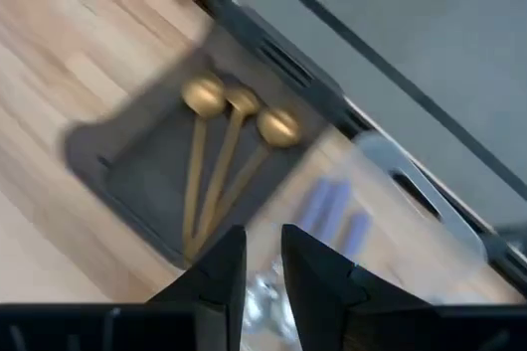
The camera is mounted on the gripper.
Question: Tell me which way, left or right, the TCP should go for the dark tray near (136, 174).
Answer: Left

Question: The dark tray near (136, 174) — how far ahead of the fingertips along the approach axis?
Answer: 18.4 cm

